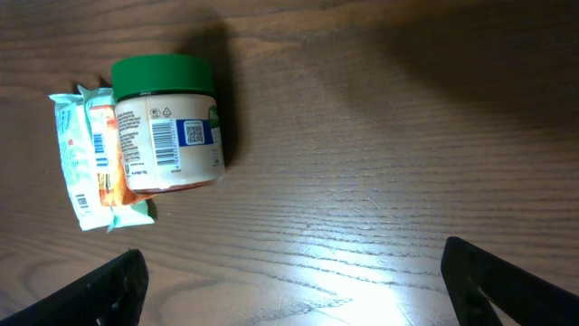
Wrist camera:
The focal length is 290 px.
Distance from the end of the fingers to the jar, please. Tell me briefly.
I'd put it at 13.1 centimeters.
